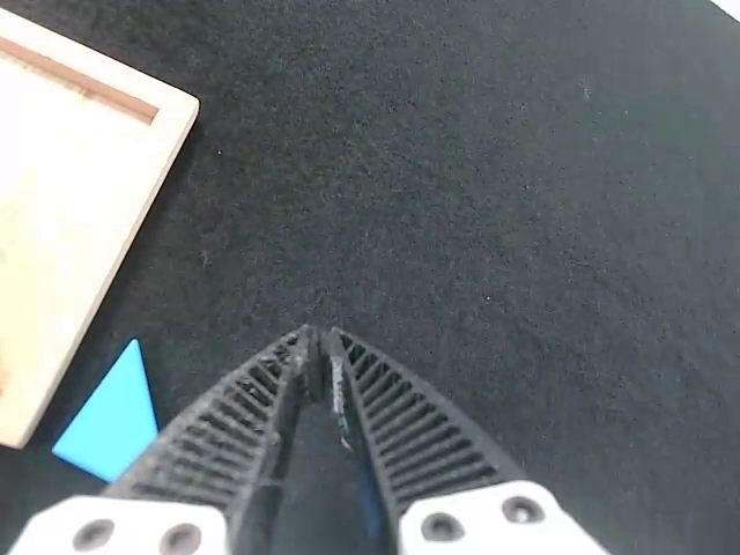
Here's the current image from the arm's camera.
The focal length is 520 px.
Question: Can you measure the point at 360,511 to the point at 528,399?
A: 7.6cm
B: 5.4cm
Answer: A

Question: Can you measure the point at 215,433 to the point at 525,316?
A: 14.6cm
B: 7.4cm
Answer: A

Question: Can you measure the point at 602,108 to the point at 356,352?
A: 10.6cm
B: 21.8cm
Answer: B

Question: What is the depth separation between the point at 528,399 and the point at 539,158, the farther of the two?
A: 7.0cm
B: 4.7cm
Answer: B

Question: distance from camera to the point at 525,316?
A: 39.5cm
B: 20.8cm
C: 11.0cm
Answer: B

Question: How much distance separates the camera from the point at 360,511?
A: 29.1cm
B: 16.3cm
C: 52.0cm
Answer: B

